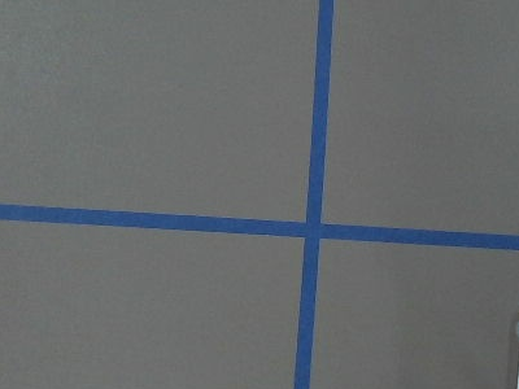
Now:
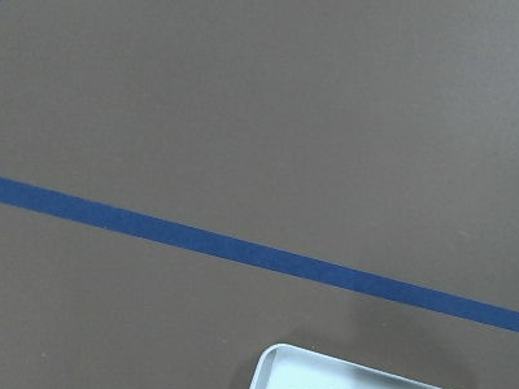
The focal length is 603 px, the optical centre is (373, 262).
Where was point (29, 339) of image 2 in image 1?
[386, 319]
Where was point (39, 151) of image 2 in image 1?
[368, 204]
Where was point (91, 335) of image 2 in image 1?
[420, 310]
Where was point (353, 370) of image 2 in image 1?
out of view
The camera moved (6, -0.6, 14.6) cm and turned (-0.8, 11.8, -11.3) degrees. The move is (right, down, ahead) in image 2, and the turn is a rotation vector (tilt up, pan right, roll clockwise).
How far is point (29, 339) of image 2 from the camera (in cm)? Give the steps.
Same point in image 1: (386, 319)
Lens distortion: small
Corrected for the turn = (386, 319) rotated by (0.8, -11.8, 11.3) degrees = (250, 301)
Parallax in x = 250 - 29 = 221 px
Pixels from centre = 250 - 373 = -123 px
Depth = (focal length * move right - pixels from centre * move ahead) / parallax = (603 * 6 - (-123) * 14.6) / 221 = (3618 - (-1795.8)) / 221 = 5413.8 / 221 = 24.5 cm
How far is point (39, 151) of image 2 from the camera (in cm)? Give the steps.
Same point in image 1: (368, 204)
Lens distortion: small
Corrected for the turn = (368, 204) rotated by (0.8, -11.8, 11.3) degrees = (255, 182)
Parallax in x = 255 - 39 = 216 px
Pixels from centre = 255 - 373 = -118 px
Depth = (focal length * move right - pixels from centre * move ahead) / parallax = (603 * 6 - (-118) * 14.6) / 216 = (3618 - (-1722.8)) / 216 = 5340.8 / 216 = 24.7 cm
